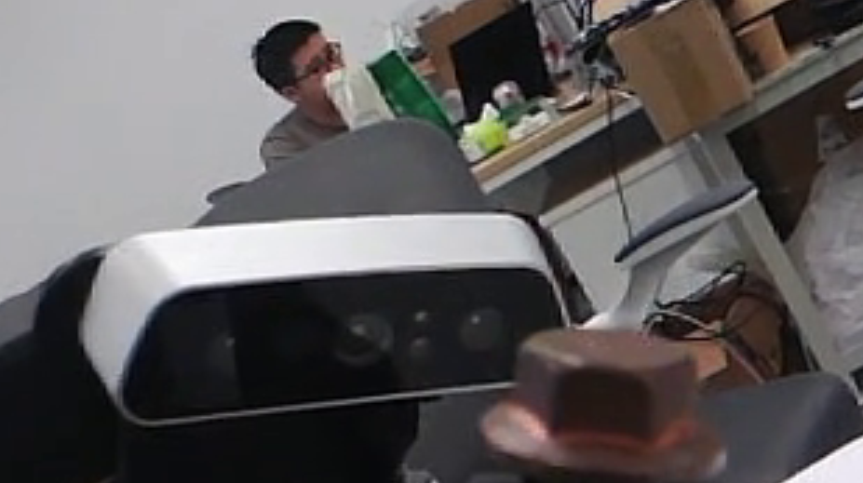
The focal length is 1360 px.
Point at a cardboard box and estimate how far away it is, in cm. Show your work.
Position in the image: (677, 57)
Edge pixels: (657, 11), (712, 121)
Apparent size = √((712 − 657)² + (121 − 11)²) = 123 px
Real size ≈ 21.8 cm
Distance = focal length × real size / apparent size = 1360 × 21.8 / 123 = 241.0 cm
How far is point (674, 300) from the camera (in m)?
2.811
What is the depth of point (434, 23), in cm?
357.6
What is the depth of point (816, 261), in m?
2.694
